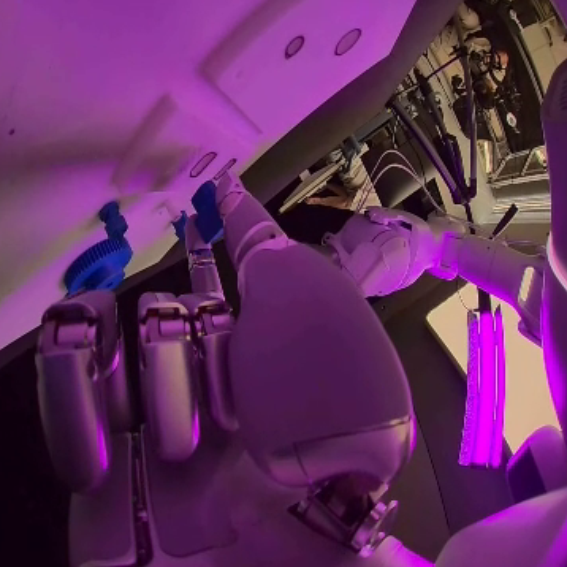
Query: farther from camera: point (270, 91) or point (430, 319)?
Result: point (430, 319)
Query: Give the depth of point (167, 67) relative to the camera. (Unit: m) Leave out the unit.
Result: 0.056
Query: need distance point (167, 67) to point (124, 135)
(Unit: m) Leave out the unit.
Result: 0.032
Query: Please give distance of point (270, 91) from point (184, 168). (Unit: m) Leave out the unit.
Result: 0.071
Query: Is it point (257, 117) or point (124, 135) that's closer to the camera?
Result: point (124, 135)
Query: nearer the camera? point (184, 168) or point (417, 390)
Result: point (184, 168)
